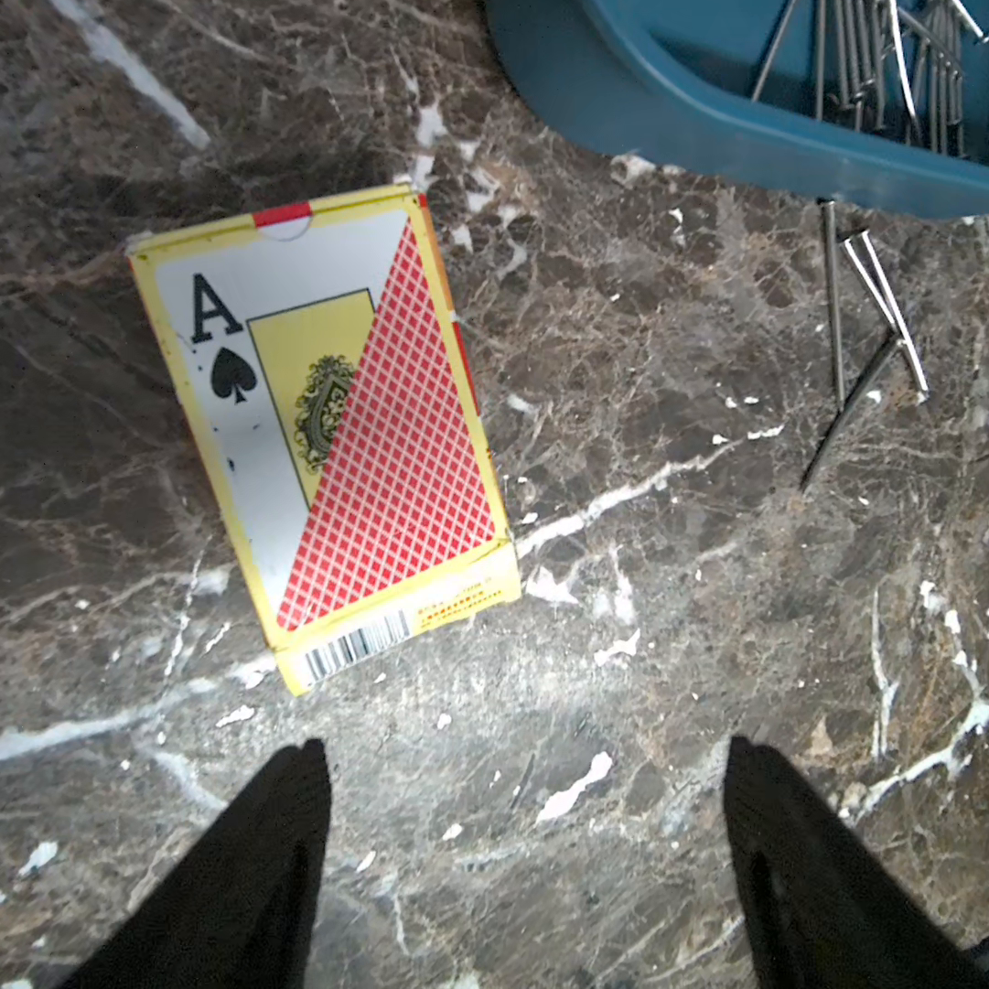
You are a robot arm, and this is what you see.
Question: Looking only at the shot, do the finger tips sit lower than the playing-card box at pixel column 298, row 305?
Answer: Yes.

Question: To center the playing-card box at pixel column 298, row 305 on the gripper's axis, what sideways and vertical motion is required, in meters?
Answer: It's 0.054 m left and 0.047 m up in the gripper's frame.

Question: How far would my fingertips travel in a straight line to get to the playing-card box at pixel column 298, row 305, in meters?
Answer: I estimate 0.105 m.

